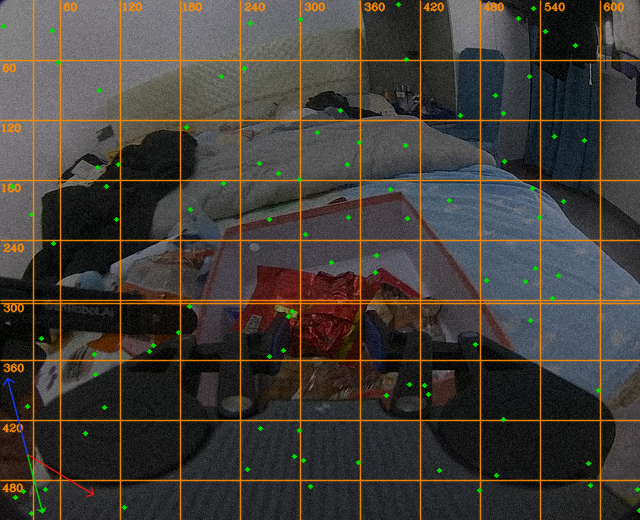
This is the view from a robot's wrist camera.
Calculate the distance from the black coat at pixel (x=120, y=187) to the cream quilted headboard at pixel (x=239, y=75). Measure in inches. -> about 49.6 inches
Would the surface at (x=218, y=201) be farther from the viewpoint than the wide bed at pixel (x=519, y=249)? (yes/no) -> yes
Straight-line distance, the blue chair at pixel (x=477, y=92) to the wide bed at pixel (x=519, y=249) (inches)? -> about 51.7 inches
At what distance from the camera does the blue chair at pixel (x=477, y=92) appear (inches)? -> about 52.6 inches
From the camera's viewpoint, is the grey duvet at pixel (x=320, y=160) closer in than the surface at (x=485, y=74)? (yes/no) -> yes
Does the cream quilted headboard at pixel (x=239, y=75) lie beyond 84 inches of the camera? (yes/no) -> no
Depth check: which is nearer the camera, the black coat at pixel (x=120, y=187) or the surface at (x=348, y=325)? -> the surface at (x=348, y=325)
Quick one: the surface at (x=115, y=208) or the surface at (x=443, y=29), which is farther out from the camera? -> the surface at (x=443, y=29)
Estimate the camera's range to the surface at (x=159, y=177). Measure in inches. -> about 28.3 inches
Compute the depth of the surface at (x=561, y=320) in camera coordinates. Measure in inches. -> about 12.9 inches
